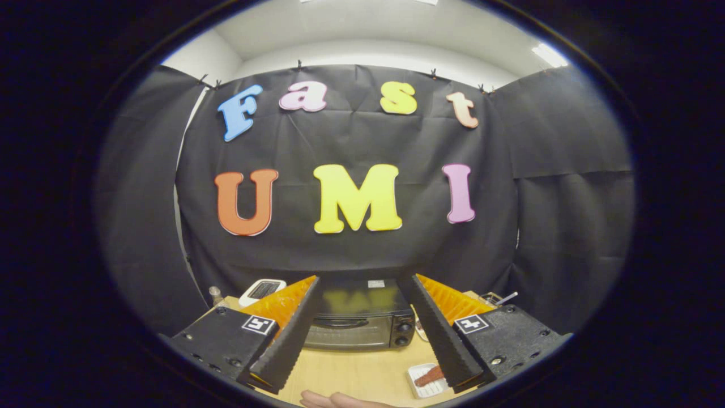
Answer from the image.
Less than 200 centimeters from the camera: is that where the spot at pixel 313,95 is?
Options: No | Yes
Yes
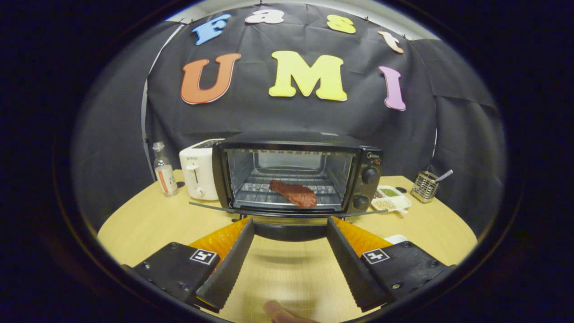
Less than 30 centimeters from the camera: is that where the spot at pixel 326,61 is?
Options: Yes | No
No
